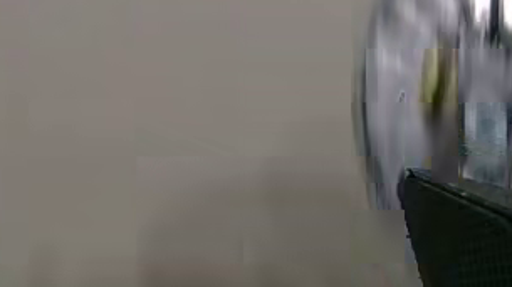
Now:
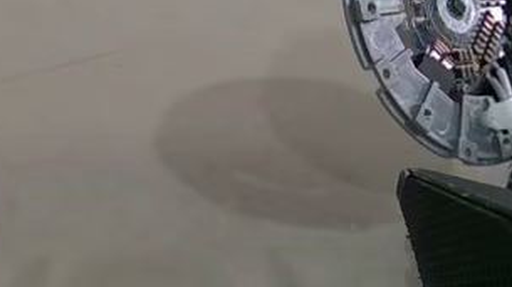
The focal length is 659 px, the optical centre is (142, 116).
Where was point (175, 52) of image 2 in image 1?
[160, 147]
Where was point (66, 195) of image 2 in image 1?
out of view
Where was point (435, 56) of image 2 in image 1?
hidden
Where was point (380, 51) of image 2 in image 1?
hidden
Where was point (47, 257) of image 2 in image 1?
out of view
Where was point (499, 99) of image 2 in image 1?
out of view
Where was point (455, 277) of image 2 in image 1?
on the gripper
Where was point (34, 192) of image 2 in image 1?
out of view
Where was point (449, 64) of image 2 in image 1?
hidden
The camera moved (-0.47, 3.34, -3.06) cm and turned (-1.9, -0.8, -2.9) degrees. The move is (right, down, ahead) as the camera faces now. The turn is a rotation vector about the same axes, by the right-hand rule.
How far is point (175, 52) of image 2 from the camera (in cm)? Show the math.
In image 1: (160, 147)
Lens distortion: small
With the camera's turn undone = (160, 147) rotated by (1.9, 0.8, 2.9) degrees = (168, 126)
Shift in y = 126 - 52 = 74 px
Pixels from centre = 126 - 116 = 10 px
Depth = (focal length × move down - pixels from centre × move ahead) / shift = (659 × 3.34 - 10 × (-3.06)) / 74 = (2201.06 - (-30.6)) / 74 = 2231.66 / 74 = 30.2 cm
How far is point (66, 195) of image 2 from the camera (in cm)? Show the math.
In image 1: out of view, so can't triangulate
Depth ≈ 22.3 cm
